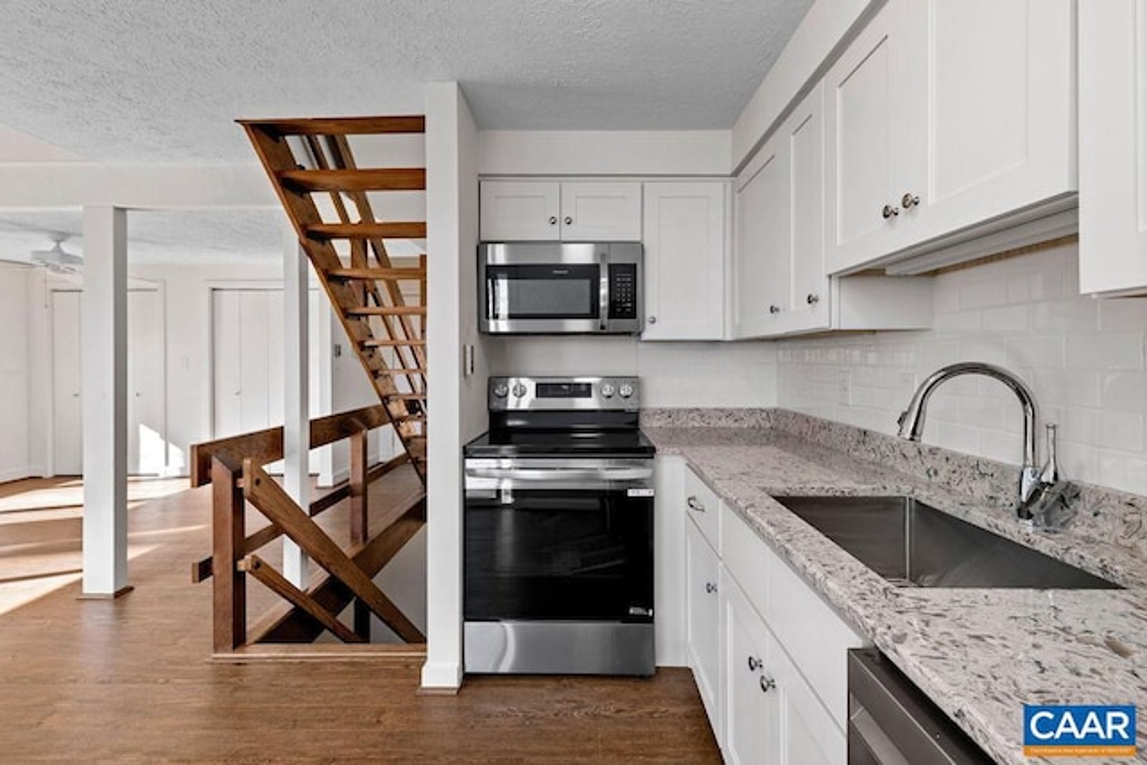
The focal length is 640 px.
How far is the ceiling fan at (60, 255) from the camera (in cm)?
466.8
